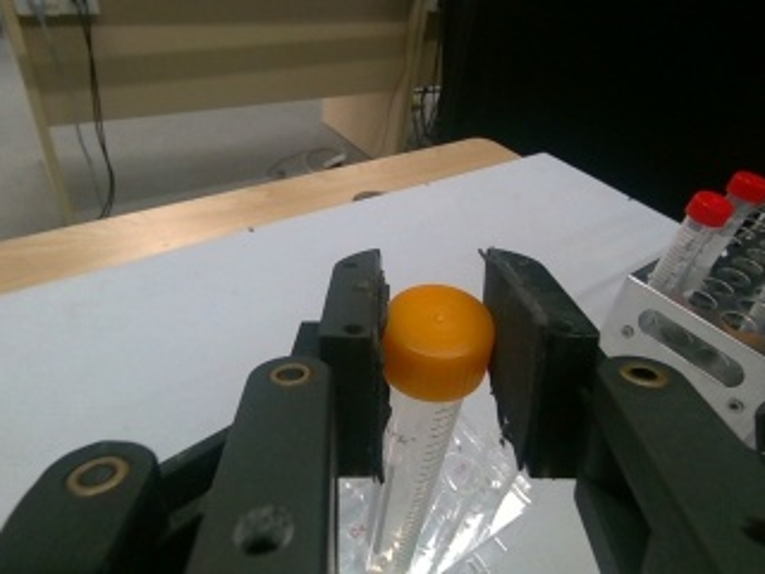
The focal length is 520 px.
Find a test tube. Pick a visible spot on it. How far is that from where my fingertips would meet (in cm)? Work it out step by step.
Where the fingertips would meet: pixel (425, 296), depth ≈ 11.2 cm
Test tube: pixel (708, 209), depth ≈ 28.0 cm
Ahead = object depth - fingertip depth = 28.0 - 11.2 = 16.8 cm
Right of the fingertips ≈ 16.9 cm
Down from the fingertips ≈ -4.4 cm
Straight-line distance = sqrt(ahead^2 + right^2 + down^2) = sqrt(16.8^2 + 16.9^2 + (-4.4)^2) = 24.2 cm
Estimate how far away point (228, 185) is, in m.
1.847
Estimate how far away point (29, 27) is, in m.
1.204
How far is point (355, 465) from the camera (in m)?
0.084
